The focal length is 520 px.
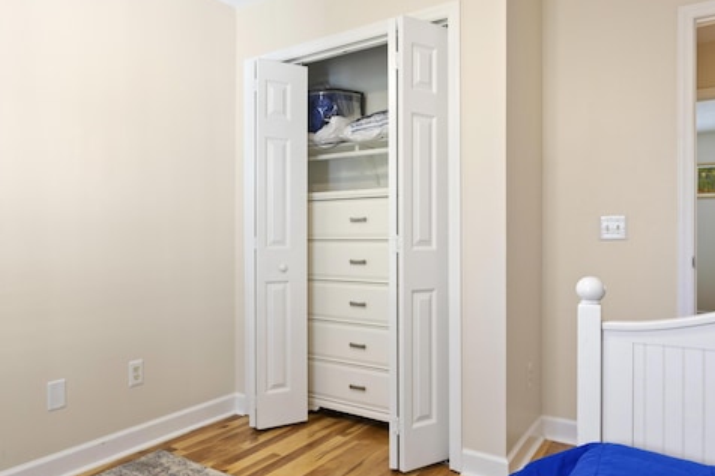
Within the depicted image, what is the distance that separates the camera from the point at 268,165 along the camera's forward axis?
285 cm

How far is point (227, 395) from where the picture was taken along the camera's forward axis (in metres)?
3.02

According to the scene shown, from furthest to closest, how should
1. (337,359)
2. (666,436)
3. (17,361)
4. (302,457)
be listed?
(337,359) > (302,457) > (17,361) > (666,436)

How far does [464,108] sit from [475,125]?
93 millimetres

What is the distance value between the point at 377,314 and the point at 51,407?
64.4 inches

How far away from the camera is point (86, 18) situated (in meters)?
2.29

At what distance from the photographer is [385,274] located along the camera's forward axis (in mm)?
2860

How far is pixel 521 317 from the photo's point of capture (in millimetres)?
2476

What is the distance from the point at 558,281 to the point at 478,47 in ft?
4.20

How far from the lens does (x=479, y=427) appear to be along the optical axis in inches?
90.7

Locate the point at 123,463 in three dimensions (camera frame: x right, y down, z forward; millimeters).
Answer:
(-1083, 1044, 2311)

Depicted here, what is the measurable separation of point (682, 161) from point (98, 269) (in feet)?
9.14

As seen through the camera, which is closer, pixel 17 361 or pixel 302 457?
pixel 17 361

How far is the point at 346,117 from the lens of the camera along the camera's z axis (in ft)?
10.4

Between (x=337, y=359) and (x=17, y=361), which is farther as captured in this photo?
(x=337, y=359)

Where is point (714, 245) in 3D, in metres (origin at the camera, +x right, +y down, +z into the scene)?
(4.60, 0.10, 6.99)

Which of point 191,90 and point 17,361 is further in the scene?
point 191,90

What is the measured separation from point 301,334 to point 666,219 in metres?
1.94

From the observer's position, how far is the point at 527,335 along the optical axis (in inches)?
102

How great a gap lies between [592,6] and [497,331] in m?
1.74

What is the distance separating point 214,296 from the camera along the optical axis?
2.94m

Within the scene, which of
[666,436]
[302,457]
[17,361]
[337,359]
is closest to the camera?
[666,436]

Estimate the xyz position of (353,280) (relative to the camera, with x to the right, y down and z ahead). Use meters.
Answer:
(-0.03, 0.24, 2.96)
